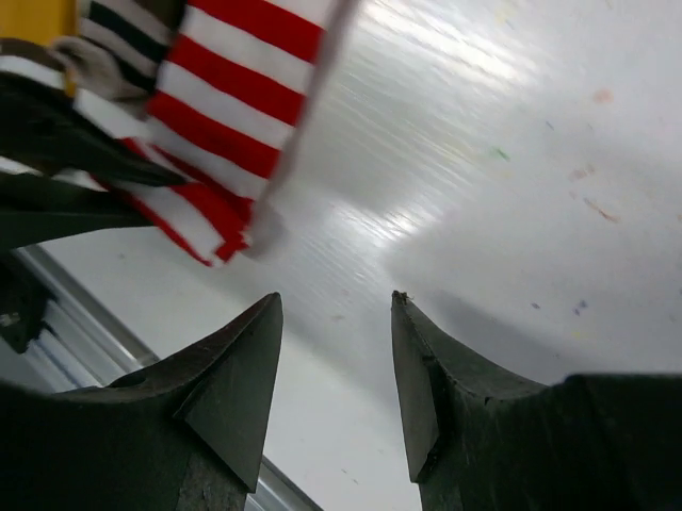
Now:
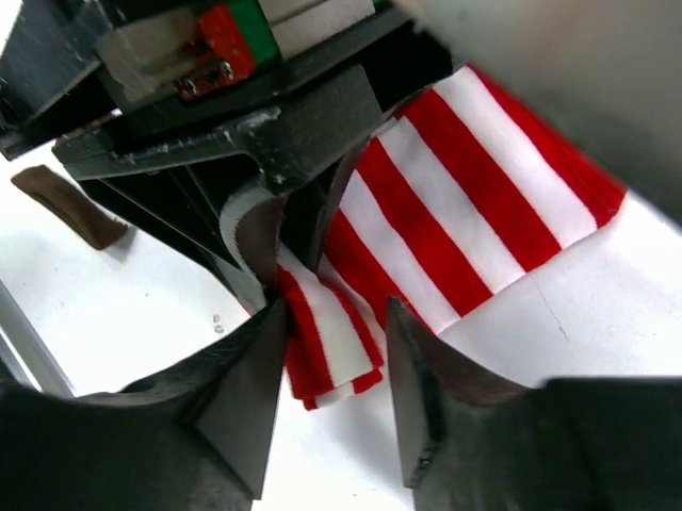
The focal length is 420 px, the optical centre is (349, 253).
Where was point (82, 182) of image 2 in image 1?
out of view
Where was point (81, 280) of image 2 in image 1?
hidden
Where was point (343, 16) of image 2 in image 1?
out of view
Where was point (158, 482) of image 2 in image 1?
on the gripper
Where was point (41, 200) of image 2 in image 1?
out of view
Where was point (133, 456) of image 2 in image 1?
on the gripper
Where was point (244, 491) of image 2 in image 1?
on the gripper
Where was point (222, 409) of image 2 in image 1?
on the gripper
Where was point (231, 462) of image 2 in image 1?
on the gripper
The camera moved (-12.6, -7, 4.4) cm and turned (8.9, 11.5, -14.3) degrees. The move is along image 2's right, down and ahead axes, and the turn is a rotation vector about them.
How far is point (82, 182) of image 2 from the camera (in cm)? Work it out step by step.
Match in image 1: out of view, so can't triangulate
Depth by eye ≈ 11.8 cm
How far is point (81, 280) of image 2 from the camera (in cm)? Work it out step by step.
Match in image 1: hidden, so can't triangulate
Depth by eye ≈ 21.6 cm
